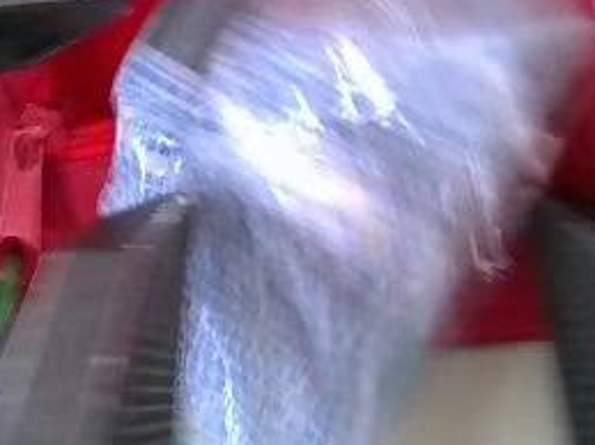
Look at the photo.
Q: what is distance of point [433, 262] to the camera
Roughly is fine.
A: approximately 3 inches
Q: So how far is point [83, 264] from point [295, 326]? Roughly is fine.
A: approximately 1 inch
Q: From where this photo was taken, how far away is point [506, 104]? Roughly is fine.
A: approximately 3 inches
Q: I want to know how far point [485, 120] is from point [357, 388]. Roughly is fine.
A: approximately 1 inch
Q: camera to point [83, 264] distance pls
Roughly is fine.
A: approximately 3 inches
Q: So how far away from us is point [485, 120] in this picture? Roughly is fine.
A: approximately 3 inches
